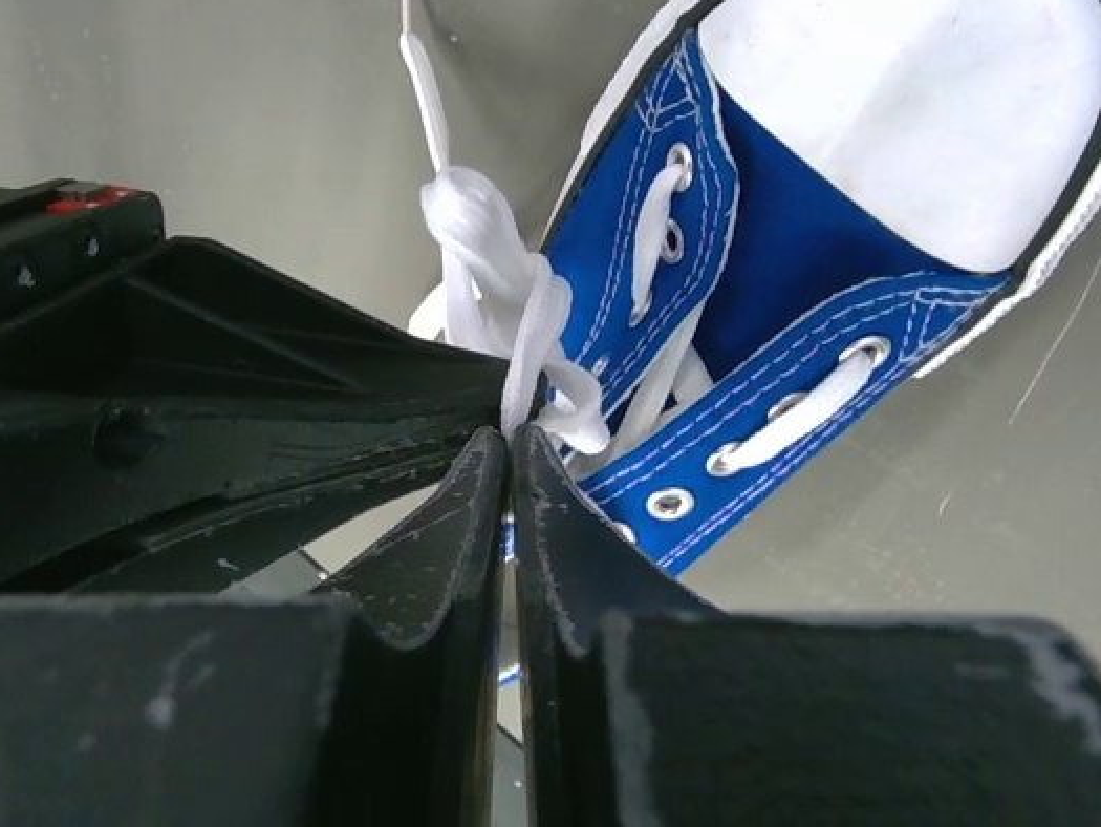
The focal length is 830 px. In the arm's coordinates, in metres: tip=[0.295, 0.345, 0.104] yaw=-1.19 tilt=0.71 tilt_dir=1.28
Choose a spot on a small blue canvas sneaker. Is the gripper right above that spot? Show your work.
Small blue canvas sneaker: at (862, 133)
Where the gripper would land: (618, 352)
Gap right in the image ≈ 0.042 m
Gap up in the image ≈ 0.053 m
Image right, in the arm's axes = (cos(yaw), sin(yaw)) = (cos(-1.19), sin(-1.19)) = (0.372, -0.928)
Image up, in the arm's axes = (-sin(yaw), cos(yaw)) = (0.928, 0.372)
Move = gap right × image right + gap up × image up = 0.042 × (0.372, -0.928) + 0.053 × (0.928, 0.372) = (0.065, -0.019) m
Target = tip + move = (0.295, 0.345) + (0.065, -0.019) = (0.360, 0.326) m
Length of the move = √(0.065² + (-0.019)²) = 0.068 m
Lined up (within 0.02 m)? 0.068 ≥ 0.02, so no
